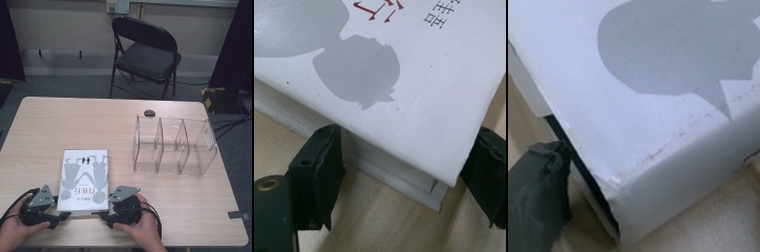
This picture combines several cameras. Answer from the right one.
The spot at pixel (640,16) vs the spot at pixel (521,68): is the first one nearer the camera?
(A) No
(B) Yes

B

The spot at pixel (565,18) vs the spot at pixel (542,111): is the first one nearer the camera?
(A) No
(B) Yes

B

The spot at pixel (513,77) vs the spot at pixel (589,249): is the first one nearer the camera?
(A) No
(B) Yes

A

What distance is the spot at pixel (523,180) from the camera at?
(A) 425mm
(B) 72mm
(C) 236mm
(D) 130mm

B

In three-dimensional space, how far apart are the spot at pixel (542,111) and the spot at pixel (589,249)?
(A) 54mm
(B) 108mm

A

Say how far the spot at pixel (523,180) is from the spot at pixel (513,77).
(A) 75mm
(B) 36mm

A

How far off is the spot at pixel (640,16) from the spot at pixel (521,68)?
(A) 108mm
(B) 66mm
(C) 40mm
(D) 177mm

B

